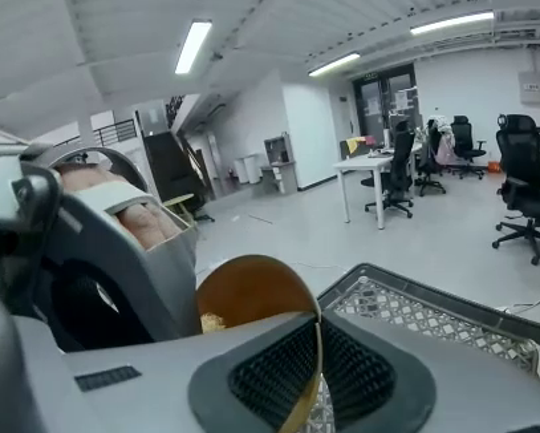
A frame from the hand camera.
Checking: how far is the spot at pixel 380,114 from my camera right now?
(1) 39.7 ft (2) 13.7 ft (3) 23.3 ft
2
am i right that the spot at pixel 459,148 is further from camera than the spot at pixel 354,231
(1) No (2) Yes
2
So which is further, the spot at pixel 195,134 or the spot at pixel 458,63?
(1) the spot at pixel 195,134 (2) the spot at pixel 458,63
1
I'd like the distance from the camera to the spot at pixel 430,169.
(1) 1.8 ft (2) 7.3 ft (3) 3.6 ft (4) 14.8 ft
2
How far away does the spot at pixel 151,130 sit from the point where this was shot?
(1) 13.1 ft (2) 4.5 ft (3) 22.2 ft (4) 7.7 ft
3
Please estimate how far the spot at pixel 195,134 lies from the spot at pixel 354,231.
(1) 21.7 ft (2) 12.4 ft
1
